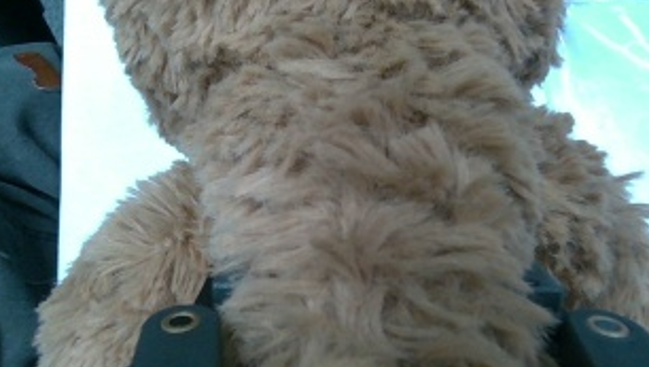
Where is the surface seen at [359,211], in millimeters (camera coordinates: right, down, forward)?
(6, 4, 73)

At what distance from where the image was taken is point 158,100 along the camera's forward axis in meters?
0.095

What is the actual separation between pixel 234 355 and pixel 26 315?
0.244 metres

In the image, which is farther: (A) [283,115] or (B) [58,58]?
(B) [58,58]

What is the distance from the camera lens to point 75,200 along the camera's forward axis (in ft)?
0.665

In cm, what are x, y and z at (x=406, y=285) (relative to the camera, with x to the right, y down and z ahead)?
(1.2, 1.5, 6.8)

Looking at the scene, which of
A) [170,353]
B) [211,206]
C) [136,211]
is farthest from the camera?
[136,211]

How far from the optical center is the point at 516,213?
7.6 centimetres

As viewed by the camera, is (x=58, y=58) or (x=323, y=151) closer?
(x=323, y=151)

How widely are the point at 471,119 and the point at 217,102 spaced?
45 millimetres

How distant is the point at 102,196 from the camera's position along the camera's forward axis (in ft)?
0.667

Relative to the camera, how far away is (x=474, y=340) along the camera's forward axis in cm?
6.5

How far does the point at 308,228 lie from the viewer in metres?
0.073

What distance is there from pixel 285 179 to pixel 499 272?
1.46 inches

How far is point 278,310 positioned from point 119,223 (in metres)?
0.054

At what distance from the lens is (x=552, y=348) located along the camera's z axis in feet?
0.229

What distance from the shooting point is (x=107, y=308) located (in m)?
0.092

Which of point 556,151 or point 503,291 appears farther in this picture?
point 556,151

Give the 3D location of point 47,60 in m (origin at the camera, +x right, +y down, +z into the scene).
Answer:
(-0.198, -0.088, 0.331)

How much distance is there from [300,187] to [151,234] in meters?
0.042

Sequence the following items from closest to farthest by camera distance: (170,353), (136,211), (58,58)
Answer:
(170,353)
(136,211)
(58,58)

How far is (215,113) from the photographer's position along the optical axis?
8.6cm

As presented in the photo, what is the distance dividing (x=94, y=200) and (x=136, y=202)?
0.111 meters
